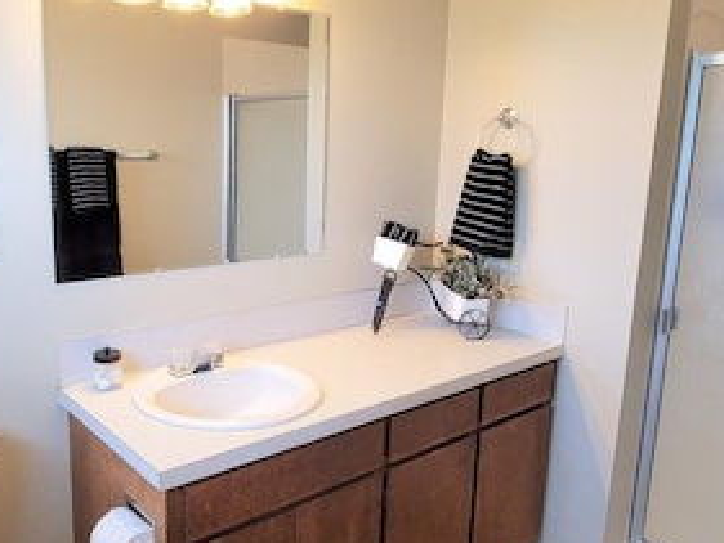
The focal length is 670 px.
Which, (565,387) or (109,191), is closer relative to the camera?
(109,191)

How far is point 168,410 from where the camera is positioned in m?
1.68

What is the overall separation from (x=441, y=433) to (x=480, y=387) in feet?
0.66

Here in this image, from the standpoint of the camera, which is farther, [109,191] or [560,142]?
[560,142]

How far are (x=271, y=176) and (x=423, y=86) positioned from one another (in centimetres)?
72

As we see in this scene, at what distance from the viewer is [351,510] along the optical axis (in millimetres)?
1732

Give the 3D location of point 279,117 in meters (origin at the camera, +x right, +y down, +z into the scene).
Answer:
(-0.27, -0.49, 2.08)

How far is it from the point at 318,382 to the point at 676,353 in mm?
1195

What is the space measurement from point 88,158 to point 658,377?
74.5 inches

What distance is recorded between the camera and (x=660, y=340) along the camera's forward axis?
234cm

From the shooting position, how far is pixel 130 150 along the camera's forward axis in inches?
68.7

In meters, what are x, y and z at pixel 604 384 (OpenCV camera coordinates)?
(0.74, 0.36, 2.30)

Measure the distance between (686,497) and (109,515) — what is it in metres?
1.84

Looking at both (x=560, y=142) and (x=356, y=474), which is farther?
(x=560, y=142)

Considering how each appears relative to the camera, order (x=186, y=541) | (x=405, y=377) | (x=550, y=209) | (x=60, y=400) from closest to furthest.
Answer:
(x=186, y=541)
(x=60, y=400)
(x=405, y=377)
(x=550, y=209)

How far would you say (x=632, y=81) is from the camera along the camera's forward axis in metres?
2.13

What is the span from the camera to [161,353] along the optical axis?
73.4 inches

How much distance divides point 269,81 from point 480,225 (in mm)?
872

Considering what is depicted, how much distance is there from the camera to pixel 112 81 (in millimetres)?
1684

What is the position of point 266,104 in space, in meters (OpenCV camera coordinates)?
(-0.30, -0.52, 2.04)

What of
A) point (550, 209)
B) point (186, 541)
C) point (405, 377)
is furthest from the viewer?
point (550, 209)

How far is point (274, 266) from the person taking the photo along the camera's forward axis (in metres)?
2.13

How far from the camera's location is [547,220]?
2.36 metres
